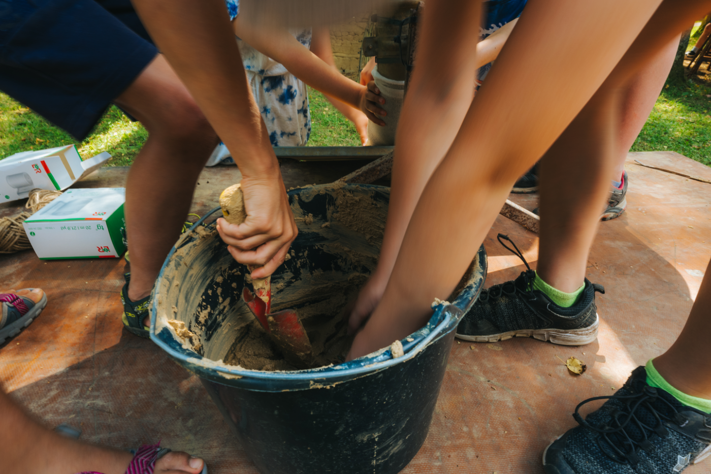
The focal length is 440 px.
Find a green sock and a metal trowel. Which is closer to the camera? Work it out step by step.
Green sock: pixel (556, 293), depth: about 68.3 cm
Metal trowel: pixel (262, 296), depth: about 55.9 cm
Compare the depths: 55.9 < 68.3
Closer to the camera: metal trowel
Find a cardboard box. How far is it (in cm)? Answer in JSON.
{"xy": [79, 225], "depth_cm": 86.9}
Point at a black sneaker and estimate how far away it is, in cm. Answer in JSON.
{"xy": [529, 313], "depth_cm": 71.2}
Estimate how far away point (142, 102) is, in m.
0.592
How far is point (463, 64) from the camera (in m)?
0.595
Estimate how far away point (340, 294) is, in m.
0.776
